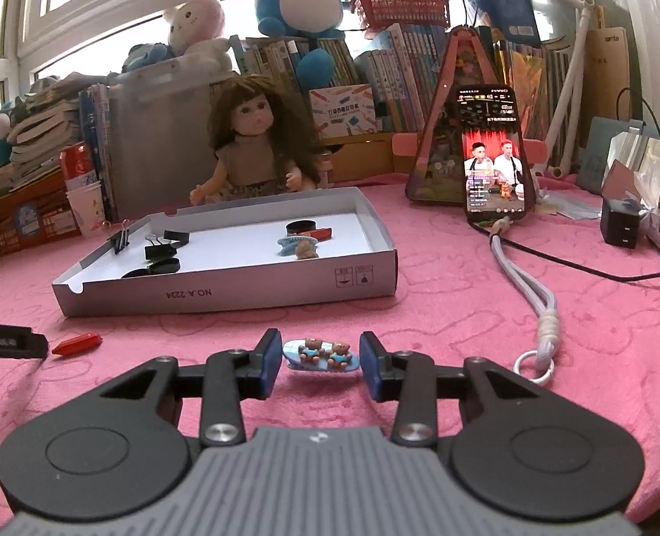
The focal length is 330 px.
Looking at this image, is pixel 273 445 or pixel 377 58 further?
pixel 377 58

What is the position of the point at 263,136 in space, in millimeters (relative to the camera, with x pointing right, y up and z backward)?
(-107, 211, -496)

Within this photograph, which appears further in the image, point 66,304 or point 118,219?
point 118,219

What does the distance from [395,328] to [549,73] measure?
0.697 m

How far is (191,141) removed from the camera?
56.0 centimetres

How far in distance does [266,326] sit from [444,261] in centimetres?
16.4

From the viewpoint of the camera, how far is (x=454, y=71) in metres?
0.351

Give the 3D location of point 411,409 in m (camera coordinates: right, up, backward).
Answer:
(0.018, -0.031, -0.067)

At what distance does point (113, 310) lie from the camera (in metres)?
0.234

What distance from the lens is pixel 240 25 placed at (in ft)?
1.869

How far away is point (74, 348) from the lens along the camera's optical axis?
0.187 m

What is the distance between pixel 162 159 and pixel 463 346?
61.2cm

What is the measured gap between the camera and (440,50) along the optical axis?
0.556 meters

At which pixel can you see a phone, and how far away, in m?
(495, 157), 0.345 m

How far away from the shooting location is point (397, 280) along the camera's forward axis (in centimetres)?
26.0

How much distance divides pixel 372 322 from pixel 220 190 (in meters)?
0.408

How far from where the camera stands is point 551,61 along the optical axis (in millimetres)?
494

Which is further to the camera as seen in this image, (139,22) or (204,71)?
(139,22)

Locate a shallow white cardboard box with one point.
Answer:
(235, 292)

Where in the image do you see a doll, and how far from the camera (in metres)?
(253, 148), 0.500 metres
